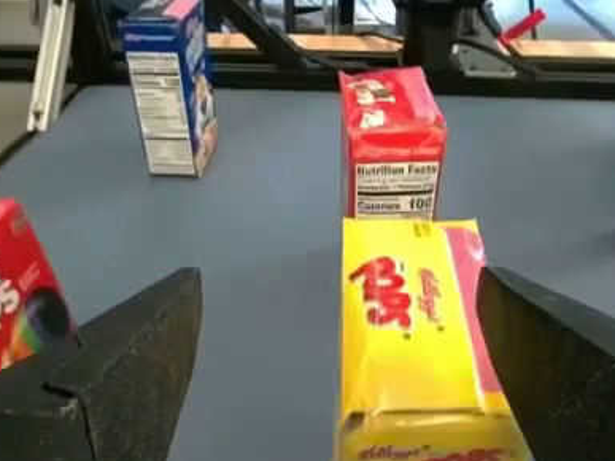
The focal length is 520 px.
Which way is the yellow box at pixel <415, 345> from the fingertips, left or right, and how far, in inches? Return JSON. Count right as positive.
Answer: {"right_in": 0.6}
